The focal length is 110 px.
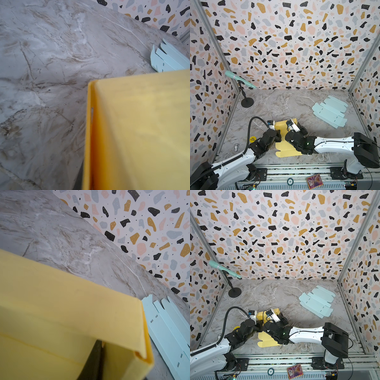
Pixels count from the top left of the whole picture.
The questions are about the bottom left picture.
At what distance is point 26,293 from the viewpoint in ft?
0.259

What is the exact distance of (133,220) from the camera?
467mm

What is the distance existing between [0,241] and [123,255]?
423 mm

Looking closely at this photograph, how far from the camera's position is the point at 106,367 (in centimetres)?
7.5

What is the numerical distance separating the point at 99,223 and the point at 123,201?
0.141 meters

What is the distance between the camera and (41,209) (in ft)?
1.325

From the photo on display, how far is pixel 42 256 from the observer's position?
30.5 cm

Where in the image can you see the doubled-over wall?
(126, 324)

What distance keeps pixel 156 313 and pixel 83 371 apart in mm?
417

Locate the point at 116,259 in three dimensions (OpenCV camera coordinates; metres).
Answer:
(0.097, -0.106, 0.463)

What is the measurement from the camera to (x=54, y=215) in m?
0.424

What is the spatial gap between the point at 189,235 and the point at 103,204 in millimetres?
408

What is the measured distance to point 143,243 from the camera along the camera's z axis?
1.658 feet

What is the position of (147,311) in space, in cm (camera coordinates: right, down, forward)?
(19.9, 9.3, 37.5)

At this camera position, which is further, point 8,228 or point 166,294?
point 166,294

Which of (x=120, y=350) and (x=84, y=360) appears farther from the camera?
(x=84, y=360)

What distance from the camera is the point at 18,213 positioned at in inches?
13.65

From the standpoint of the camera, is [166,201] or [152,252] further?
[152,252]
